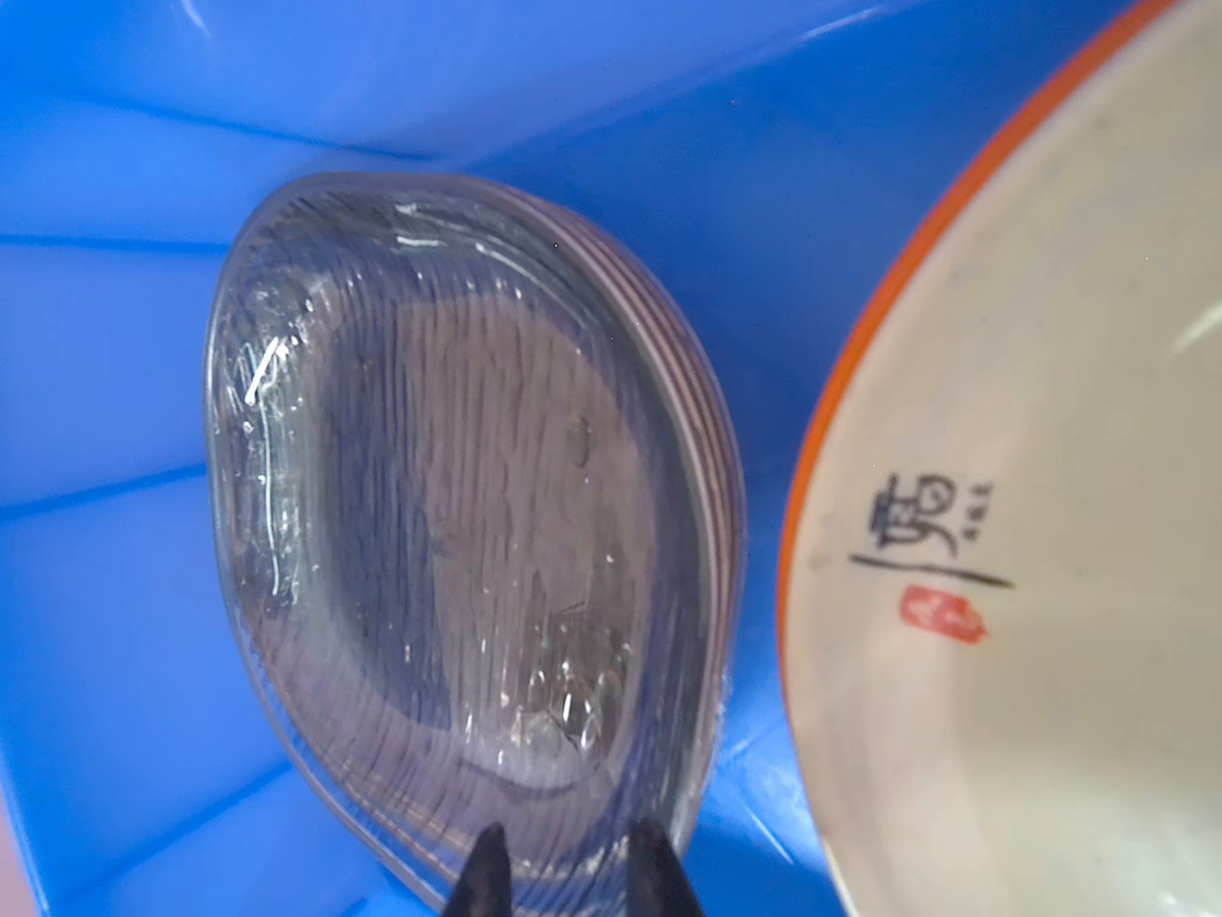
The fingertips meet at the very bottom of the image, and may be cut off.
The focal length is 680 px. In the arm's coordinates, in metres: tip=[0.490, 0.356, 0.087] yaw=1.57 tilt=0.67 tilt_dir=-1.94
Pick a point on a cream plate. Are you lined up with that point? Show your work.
Cream plate: pixel (1155, 564)
Going straight down, the gripper lands at: (685, 737)
Error right in the image: about 0.057 m
Error up in the image: about 0.045 m
Image right, in the arm's axes = (cos(yaw), sin(yaw)) = (cos(1.57), sin(1.57)) = (0.001, 1.000)
Image up, in the arm's axes = (-sin(yaw), cos(yaw)) = (-1.000, 0.001)
Move = error right * image right + error up * image up = 0.057 * (0.001, 1.000) + 0.045 * (-1.000, 0.001) = (-0.045, 0.057) m
New position = tip + move = (0.490, 0.356) + (-0.045, 0.057) = (0.445, 0.413) m
Length of the move = sqrt((-0.045)^2 + 0.057^2) = 0.073 m
Lined up (within 0.02 m)? 0.073 >= 0.02, so no
